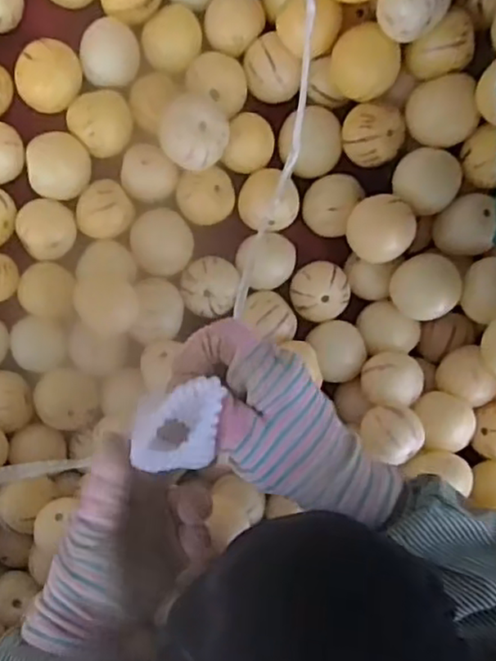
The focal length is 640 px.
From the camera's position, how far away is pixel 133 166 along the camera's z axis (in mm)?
523

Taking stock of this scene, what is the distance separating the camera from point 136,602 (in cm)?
33.2

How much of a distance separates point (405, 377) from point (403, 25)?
0.816 ft

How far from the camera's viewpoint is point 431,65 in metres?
0.507

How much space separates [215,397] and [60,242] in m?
0.270

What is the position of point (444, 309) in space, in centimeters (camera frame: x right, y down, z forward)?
(15.1, -1.3, 52.6)

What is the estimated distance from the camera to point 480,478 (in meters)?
0.526

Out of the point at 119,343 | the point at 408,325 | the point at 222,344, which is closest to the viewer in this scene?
the point at 222,344

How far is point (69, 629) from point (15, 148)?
0.373 meters

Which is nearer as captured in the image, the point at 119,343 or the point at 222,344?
the point at 222,344

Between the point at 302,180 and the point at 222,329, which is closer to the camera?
the point at 222,329

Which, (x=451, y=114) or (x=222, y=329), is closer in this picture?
(x=222, y=329)

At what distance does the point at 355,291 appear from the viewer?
557 millimetres

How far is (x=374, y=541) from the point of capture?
33.3cm

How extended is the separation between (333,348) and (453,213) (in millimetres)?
139

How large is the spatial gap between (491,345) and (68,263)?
34.4 cm

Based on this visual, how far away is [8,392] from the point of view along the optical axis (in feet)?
1.661

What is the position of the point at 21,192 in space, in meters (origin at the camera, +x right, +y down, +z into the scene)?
(-0.187, -0.111, 0.516)

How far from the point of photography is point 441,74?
1.669 ft

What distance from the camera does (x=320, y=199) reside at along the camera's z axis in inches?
21.34

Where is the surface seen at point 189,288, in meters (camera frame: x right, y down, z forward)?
(-0.050, -0.033, 0.529)

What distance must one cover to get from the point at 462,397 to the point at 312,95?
273 millimetres

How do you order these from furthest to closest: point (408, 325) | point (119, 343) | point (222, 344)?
point (408, 325)
point (119, 343)
point (222, 344)
